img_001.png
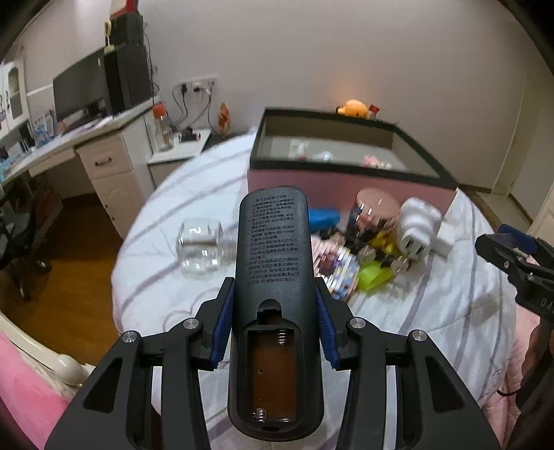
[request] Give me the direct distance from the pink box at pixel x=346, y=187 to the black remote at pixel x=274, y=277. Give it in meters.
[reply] 0.157 m
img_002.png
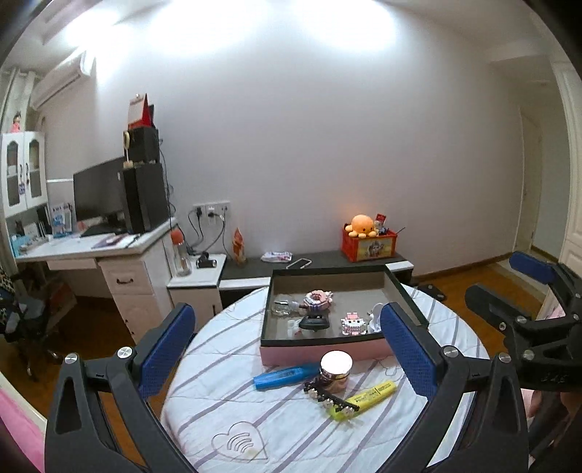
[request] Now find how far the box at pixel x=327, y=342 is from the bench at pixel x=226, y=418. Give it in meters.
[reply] 0.183 m
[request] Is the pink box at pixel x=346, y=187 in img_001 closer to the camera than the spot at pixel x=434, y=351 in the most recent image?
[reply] nope
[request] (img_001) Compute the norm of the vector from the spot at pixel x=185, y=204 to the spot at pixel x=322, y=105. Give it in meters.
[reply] 1.258 m
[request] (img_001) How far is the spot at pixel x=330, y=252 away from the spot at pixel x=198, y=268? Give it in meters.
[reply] 0.110 m
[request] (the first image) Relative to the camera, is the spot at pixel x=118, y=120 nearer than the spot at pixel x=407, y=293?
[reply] nope
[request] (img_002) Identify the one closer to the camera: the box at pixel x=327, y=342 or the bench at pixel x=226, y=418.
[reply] the bench
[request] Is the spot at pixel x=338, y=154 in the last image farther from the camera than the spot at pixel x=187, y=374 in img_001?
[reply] yep
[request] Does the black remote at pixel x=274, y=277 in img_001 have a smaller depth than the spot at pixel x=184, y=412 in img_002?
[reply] yep
